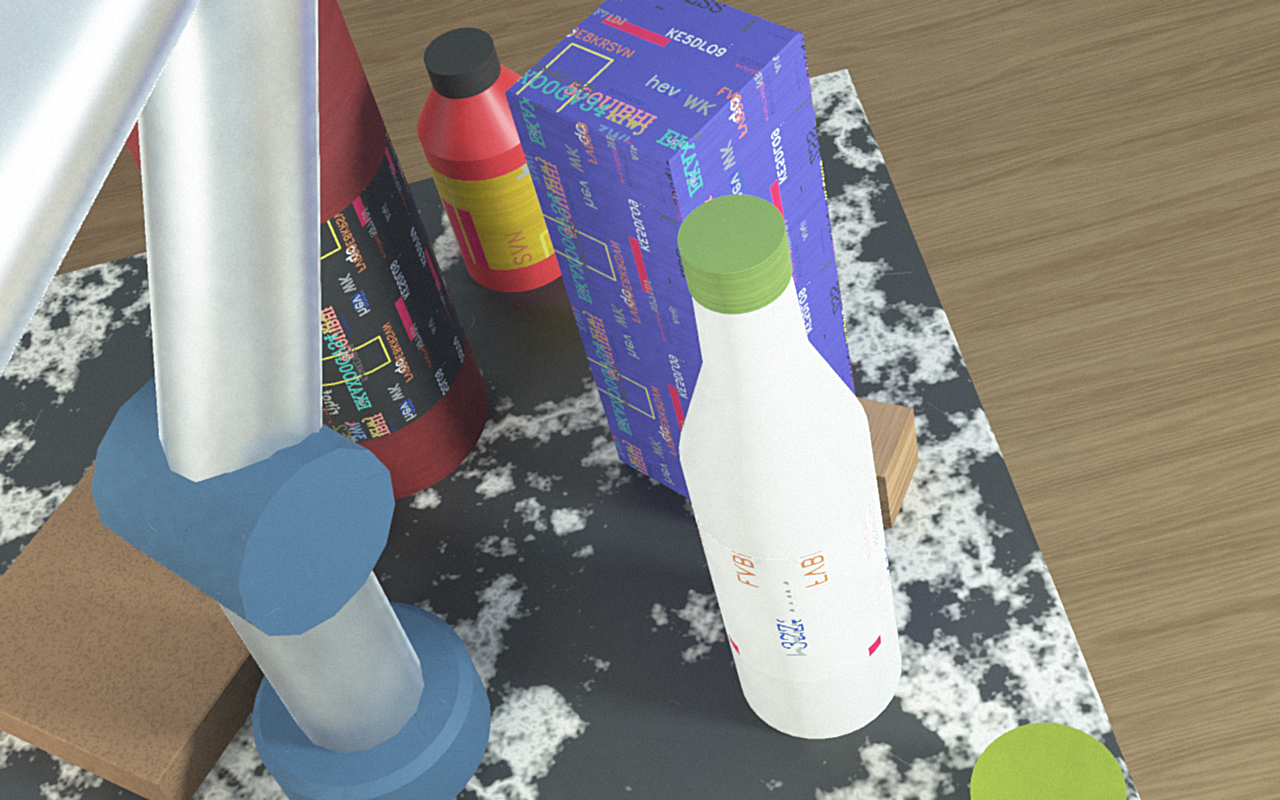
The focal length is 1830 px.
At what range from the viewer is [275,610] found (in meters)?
0.554

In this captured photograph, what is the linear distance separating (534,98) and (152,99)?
0.148 meters

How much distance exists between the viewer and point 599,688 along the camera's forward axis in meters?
0.691

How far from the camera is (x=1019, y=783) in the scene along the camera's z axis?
60.2 centimetres

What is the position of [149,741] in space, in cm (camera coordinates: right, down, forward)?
(-18.3, 12.7, 68.2)

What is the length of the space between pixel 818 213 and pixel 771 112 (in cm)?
6.3

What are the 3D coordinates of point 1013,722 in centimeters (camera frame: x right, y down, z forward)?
(13.3, 11.5, 65.0)

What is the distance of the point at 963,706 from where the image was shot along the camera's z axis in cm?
65.8

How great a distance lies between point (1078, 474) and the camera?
4.876ft

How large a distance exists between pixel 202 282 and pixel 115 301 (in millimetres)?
390

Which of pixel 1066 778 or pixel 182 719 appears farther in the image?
pixel 182 719

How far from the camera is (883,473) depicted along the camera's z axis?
2.255ft

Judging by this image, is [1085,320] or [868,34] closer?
[1085,320]

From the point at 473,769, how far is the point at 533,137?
0.762ft

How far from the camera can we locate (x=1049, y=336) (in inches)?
62.30

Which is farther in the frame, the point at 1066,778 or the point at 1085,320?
the point at 1085,320

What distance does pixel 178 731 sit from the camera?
26.87 inches
